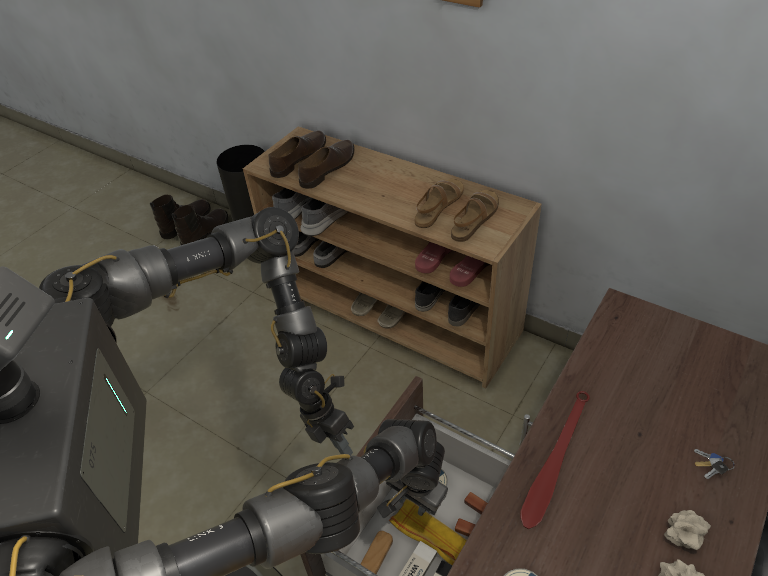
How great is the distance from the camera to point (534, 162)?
79.17 inches

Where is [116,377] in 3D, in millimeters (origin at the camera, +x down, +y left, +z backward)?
(140, 419, -1014)

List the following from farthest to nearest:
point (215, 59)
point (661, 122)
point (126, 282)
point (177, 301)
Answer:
point (177, 301)
point (215, 59)
point (661, 122)
point (126, 282)

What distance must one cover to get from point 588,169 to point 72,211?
2.52 m

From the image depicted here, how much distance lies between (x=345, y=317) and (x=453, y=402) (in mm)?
559

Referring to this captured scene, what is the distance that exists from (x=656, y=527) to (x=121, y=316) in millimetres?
993

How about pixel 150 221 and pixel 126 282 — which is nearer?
pixel 126 282

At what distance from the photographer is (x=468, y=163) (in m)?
2.16

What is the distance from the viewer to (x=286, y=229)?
128.2cm

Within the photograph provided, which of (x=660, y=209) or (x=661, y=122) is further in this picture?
(x=660, y=209)

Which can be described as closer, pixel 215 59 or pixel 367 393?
pixel 367 393

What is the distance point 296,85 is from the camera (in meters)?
2.38

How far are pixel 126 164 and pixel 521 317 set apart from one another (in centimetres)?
228.9

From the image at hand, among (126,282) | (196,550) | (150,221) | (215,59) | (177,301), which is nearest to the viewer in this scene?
(196,550)

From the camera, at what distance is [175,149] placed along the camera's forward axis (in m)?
3.11

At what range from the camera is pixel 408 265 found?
2.19 meters

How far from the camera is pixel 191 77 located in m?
2.69

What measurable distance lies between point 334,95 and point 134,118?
1.34 meters

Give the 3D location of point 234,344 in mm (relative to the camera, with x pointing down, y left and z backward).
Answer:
(222, 588, -2550)

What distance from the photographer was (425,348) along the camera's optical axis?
7.950ft

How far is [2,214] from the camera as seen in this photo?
324.2 cm

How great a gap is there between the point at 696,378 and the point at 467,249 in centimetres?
78.8

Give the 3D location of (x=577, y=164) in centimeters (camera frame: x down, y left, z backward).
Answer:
(-36.8, -57.6, -193.0)
